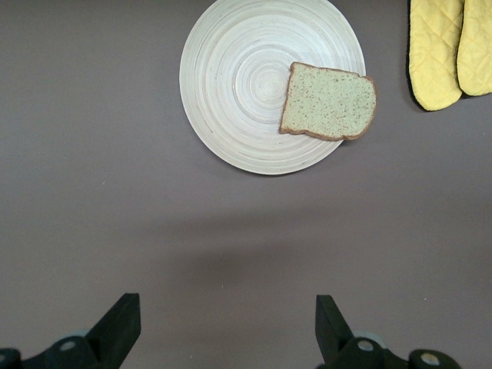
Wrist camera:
| the bread @ 330,103 horizontal side vs hand | Right. |
| the bread @ 330,103 height off gripper centerline, wrist view | 0.170 metres up. |
| viewer distance to the plate @ 243,45 | 0.495 metres. |
| the plate @ 243,45 offset left or right of the fingertips | 0.001 metres to the right. |
| fingers to the bread @ 330,103 forward along the gripper's axis | 0.330 metres. |
